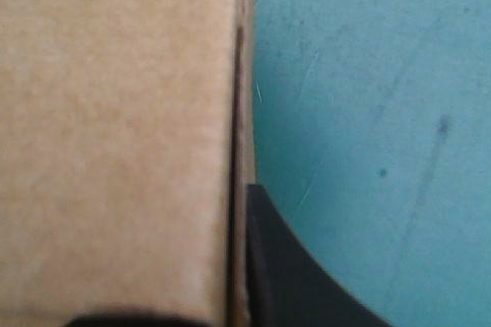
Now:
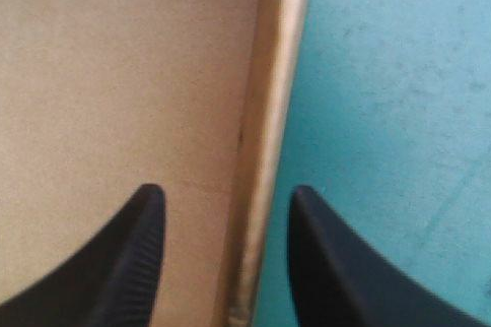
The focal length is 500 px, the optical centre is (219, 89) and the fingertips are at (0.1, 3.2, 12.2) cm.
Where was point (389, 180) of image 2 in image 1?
[364, 46]
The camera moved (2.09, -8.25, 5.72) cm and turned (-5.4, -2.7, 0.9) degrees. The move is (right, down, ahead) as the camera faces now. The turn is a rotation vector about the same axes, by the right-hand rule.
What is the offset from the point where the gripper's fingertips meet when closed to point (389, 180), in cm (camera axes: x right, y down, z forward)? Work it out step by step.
Match in image 1: (364, 46)
Lens distortion: small
Without the rotation = (364, 46) rotated by (5.4, 2.7, -0.9) degrees = (391, -6)
Disparity in y = -6 − 180 = -186 px
Pixels from centre = -6 − 89 = -95 px
Depth = (focal length × move down − pixels from centre × move ahead) / disparity = (500 × (-8.25) − (-95) × 5.72) / (-186) = (-4125 − (-543.4)) / (-186) = -3581.6 / (-186) = 19.3 cm
Right of the camera = (x − centre x) × depth / focal length = (389 − 219) × 19.3 / 500 = 6.6 cm
Down from the camera = (y − centre y) × depth / focal length = (180 − 89) × 19.3 / 500 = 3.5 cm
From the fingertips = (right, down, depth) − fingertips = (6.6, 3.5, 19.3) − (0.1, 3.2, 12.2) = (6.5, 0.3, 7.1) cm
Would closing now pinch that exact spot? no
